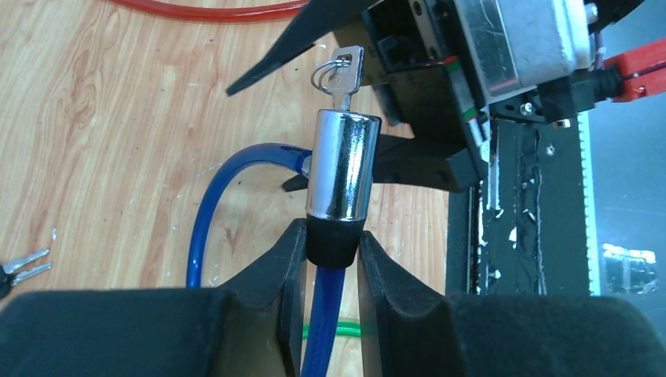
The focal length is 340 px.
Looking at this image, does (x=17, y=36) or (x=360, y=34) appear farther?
(x=17, y=36)

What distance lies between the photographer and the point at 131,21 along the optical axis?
345 millimetres

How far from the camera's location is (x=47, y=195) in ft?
0.970

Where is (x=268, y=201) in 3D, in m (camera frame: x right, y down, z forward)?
(-0.066, 0.009, 0.319)

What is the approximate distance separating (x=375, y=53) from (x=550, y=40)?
94 millimetres

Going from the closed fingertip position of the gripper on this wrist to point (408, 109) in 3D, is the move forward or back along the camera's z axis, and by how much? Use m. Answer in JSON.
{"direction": "forward", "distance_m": 0.039}

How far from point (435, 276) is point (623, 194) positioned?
0.235m

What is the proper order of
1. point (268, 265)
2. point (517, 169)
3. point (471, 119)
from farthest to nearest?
point (517, 169)
point (471, 119)
point (268, 265)

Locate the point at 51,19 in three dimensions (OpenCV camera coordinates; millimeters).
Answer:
(-287, -172, 335)

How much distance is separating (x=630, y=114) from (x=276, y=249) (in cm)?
47.1

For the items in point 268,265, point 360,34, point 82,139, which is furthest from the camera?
point 82,139

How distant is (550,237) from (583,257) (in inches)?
1.50

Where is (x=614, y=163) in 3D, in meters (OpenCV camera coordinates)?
(0.307, -0.031, 0.373)

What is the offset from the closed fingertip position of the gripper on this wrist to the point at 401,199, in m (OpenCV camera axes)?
(0.063, -0.011, 0.186)

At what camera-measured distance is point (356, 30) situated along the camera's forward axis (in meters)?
0.176

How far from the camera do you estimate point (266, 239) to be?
1.018 ft

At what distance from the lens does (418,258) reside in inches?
12.75

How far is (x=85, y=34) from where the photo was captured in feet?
1.099

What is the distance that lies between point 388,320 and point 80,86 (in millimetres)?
386

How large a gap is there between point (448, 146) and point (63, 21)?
0.398 m

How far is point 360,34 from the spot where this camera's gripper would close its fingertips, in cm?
10.5

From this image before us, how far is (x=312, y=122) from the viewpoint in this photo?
0.343 meters

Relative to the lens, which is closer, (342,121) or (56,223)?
(342,121)

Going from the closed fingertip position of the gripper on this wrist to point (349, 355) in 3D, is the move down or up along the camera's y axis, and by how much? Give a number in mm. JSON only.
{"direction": "down", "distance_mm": 124}

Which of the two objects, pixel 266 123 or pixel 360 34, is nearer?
pixel 360 34

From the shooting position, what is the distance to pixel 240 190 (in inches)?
12.52

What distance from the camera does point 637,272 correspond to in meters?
0.344
